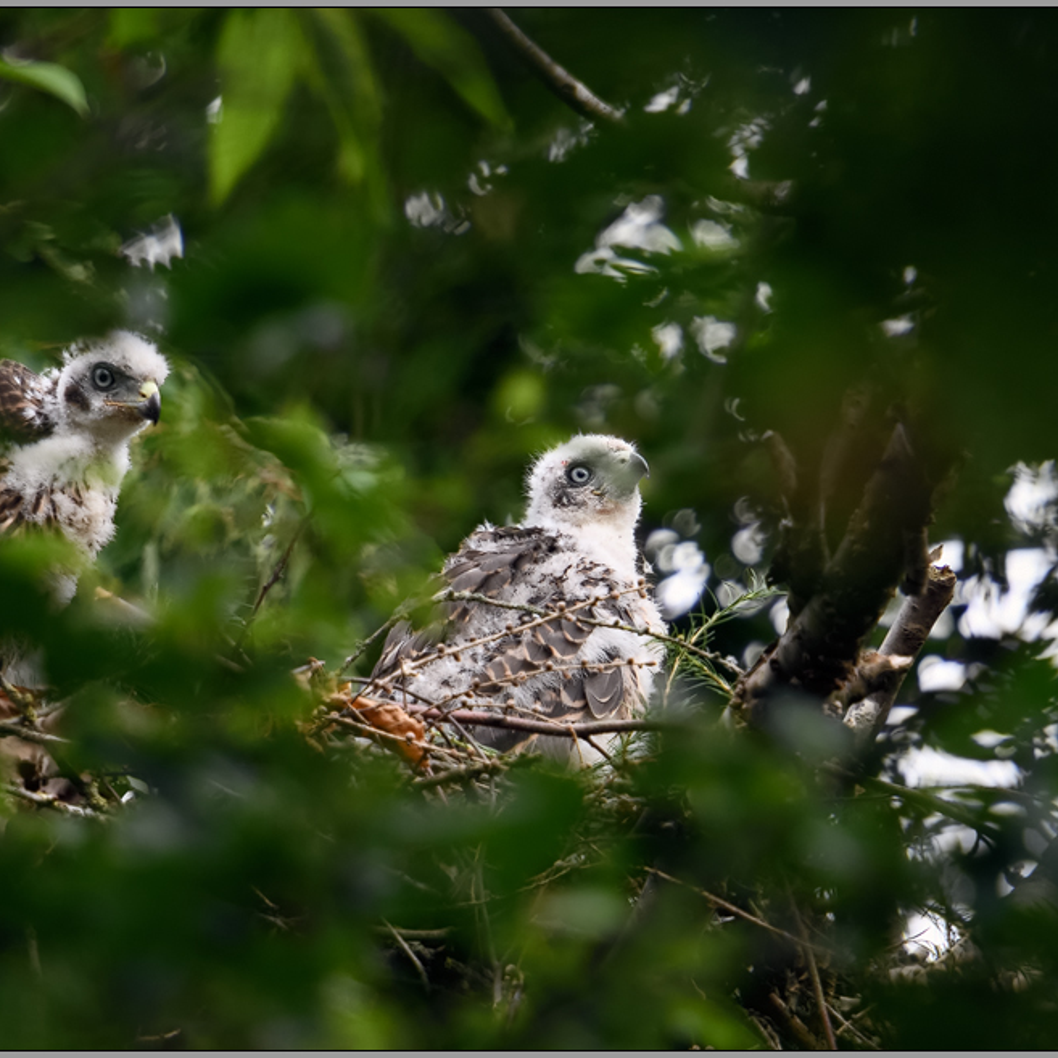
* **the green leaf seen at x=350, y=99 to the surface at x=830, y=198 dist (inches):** 7.9
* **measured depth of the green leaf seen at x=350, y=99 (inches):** 22.5
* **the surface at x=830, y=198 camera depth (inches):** 17.9
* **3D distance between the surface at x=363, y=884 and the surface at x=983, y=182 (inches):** 11.8
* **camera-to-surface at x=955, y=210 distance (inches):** 17.3
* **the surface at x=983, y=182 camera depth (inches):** 17.3
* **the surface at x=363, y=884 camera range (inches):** 20.3
